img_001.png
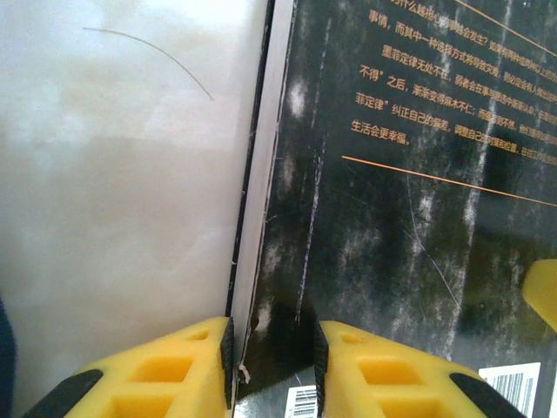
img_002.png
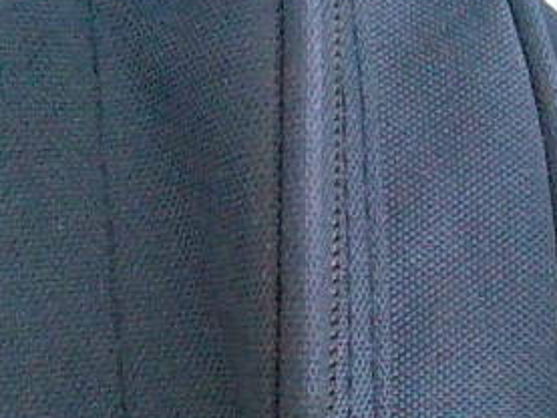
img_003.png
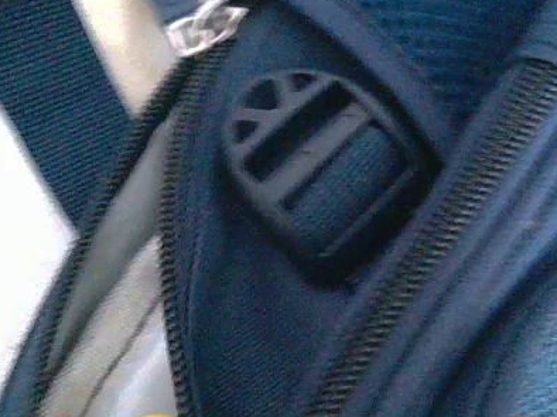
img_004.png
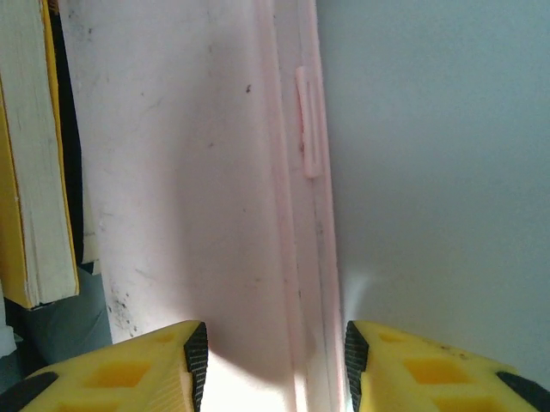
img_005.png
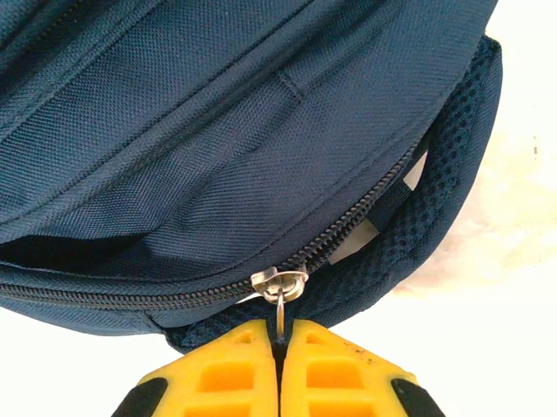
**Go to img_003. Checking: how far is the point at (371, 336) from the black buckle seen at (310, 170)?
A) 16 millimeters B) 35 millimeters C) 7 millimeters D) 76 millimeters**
B) 35 millimeters

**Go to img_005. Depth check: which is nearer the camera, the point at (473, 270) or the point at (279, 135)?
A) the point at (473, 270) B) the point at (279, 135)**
B) the point at (279, 135)

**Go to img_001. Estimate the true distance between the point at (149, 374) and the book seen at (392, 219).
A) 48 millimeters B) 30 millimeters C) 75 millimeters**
C) 75 millimeters

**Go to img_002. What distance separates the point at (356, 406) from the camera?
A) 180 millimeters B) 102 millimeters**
B) 102 millimeters

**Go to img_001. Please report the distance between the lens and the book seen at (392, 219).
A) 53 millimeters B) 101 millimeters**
B) 101 millimeters

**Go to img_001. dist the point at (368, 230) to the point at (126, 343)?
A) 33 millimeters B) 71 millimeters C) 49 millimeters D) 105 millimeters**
B) 71 millimeters

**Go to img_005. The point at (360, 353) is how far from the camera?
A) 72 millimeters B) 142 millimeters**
A) 72 millimeters

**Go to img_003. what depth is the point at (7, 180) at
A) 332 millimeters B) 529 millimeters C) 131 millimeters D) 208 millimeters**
C) 131 millimeters

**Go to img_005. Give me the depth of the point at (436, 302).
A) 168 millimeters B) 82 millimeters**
A) 168 millimeters

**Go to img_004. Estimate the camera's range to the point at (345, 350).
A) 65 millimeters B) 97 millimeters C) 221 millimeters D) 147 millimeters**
B) 97 millimeters

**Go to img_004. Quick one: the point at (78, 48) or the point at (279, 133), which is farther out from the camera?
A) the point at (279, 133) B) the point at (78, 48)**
B) the point at (78, 48)

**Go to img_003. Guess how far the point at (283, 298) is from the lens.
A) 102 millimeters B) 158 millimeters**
A) 102 millimeters

